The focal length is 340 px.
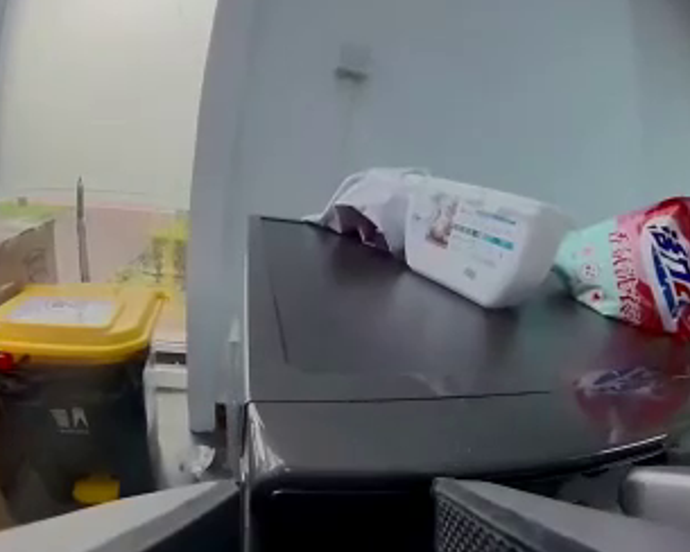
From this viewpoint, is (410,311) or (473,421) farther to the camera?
(410,311)

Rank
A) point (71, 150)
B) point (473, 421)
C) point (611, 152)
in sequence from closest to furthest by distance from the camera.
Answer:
point (473, 421) < point (71, 150) < point (611, 152)

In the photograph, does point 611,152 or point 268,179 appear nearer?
point 268,179

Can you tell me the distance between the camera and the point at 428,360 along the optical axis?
16.7 cm

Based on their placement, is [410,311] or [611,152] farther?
[611,152]

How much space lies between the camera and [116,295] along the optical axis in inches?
29.06

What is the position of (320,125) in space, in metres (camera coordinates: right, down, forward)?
(-0.065, -0.406, 0.883)

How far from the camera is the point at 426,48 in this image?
87.5cm

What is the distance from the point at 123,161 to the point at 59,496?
1051 millimetres

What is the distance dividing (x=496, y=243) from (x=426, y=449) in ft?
0.656

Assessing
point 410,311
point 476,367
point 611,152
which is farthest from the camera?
point 611,152

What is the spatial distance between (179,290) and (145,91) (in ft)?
2.294

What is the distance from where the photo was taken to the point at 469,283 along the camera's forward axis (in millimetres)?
287

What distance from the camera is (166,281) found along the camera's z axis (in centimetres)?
114.2

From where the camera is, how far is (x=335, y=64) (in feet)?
2.761

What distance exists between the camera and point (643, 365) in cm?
20.5

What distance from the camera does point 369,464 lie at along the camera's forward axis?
0.096 metres

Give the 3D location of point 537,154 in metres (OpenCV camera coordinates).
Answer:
(0.645, -0.418, 1.046)

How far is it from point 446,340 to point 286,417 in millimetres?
122

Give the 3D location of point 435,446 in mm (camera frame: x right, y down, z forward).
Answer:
(35, 64, 116)

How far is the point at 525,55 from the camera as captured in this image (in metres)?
0.934

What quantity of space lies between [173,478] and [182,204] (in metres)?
0.893

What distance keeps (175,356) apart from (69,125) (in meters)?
0.958
